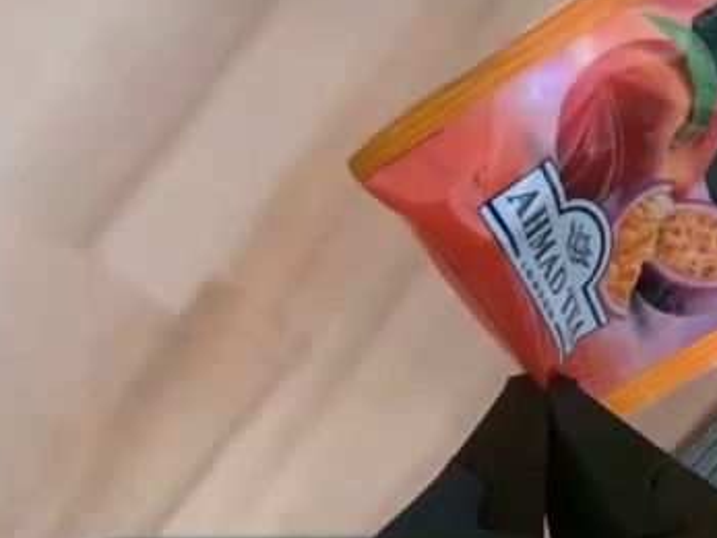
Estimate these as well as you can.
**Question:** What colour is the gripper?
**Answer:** The gripper is black.

**Question:** The point at (x=257, y=400) is how far from the point at (x=408, y=56) in cm? Leave out the unit.
**Answer:** 8.2

**Question:** How far off is the point at (x=408, y=56) from whoever took this picture in cm? Leave out the unit.
**Answer:** 14.5

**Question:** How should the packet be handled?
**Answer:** Pinch it gently by an edge so the thin wrapper doesn't tear and its contents aren't crushed.

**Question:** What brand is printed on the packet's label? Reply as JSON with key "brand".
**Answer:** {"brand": "Ahmad Tea"}

**Question:** Would you say the point at (x=127, y=315) is behind the red-orange tea packet @ (x=645, y=164), depth-wise, from the camera's view? Write 1 for yes and 0 for no.
**Answer:** 1

**Question:** From the point at (x=333, y=340), how far is the red-orange tea packet @ (x=645, y=164) in cm? Leave out the unit.
**Answer:** 8.1

